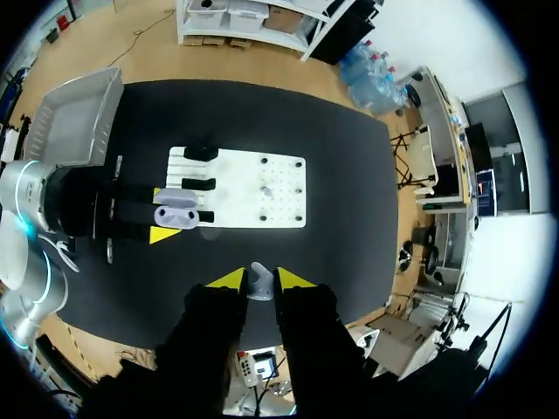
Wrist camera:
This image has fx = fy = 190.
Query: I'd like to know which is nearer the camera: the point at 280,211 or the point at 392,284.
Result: the point at 280,211
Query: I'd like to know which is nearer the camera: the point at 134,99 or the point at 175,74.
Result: the point at 134,99
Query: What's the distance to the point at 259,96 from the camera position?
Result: approx. 397 mm
